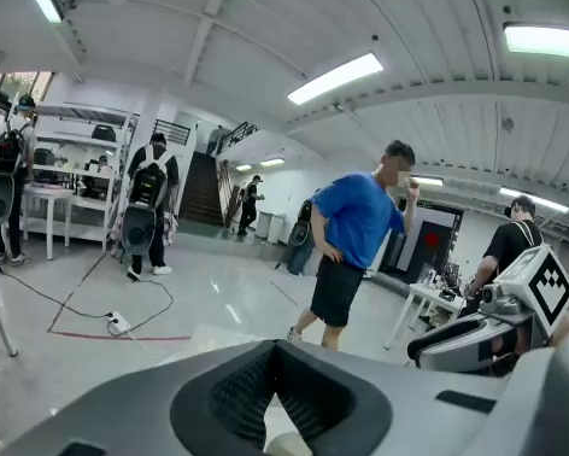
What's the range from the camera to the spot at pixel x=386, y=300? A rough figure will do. Somewhere near 139 inches.
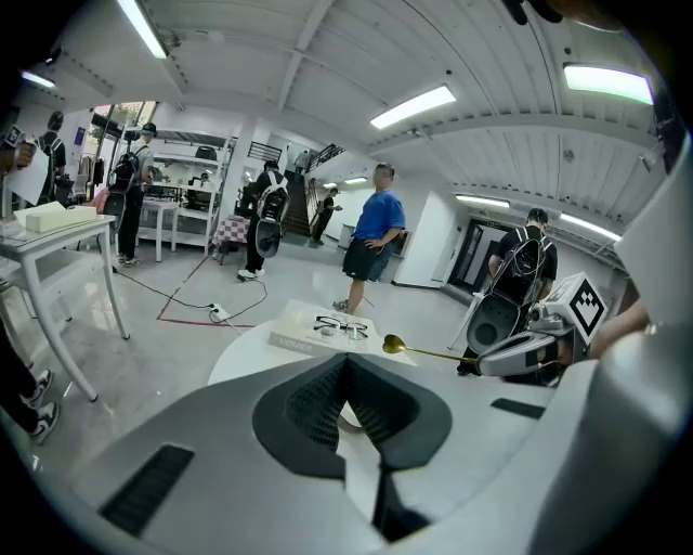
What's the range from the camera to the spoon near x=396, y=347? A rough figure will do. Somewhere near 8 inches.
